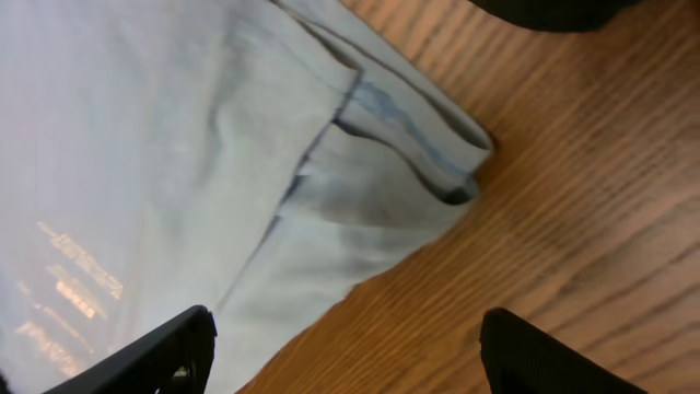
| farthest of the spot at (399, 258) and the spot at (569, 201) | spot at (399, 258) |
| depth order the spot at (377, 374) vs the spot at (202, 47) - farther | spot at (377, 374) |
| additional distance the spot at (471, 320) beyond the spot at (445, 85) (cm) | 3.4 |
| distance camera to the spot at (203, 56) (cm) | 14.6 |
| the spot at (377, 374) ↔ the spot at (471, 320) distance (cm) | 6.7 |
